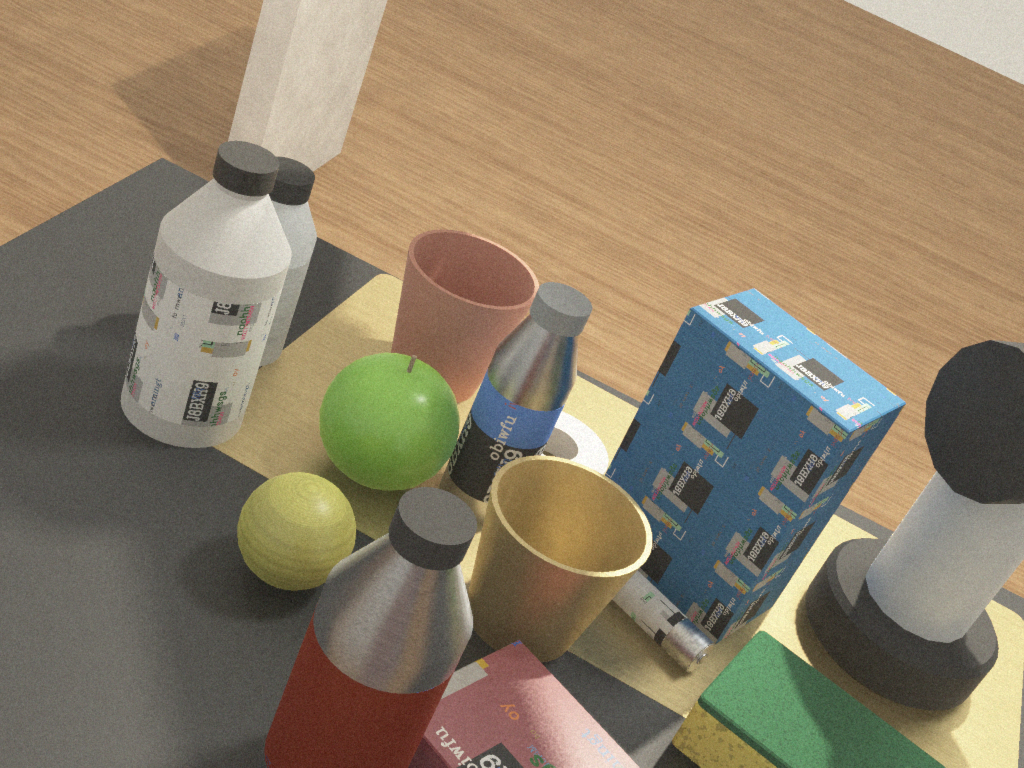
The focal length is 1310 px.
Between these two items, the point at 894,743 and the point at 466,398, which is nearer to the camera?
the point at 894,743

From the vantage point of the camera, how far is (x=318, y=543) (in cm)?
60.8

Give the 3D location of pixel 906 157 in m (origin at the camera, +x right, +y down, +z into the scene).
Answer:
(1.091, -0.627, 3.614)

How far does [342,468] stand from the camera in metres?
0.699

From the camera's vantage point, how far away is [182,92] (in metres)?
2.423

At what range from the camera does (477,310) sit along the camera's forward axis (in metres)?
0.755

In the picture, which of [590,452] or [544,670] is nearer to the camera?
[544,670]

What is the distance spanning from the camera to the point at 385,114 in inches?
104.55

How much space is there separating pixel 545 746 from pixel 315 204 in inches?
70.30

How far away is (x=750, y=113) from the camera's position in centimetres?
345.1

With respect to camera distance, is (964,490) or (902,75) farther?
(902,75)

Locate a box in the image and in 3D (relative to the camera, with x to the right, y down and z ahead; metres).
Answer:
[745, 456], at (0.121, 0.037, 0.675)

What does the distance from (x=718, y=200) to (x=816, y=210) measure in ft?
0.983

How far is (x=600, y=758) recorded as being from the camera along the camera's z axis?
1.919ft

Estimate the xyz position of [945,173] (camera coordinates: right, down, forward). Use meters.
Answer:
(1.202, -0.584, 3.622)

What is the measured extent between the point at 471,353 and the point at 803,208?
2402mm

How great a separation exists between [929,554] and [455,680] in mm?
280

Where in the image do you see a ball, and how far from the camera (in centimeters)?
(296, 530), 60.5 centimeters

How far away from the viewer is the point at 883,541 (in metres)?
0.792
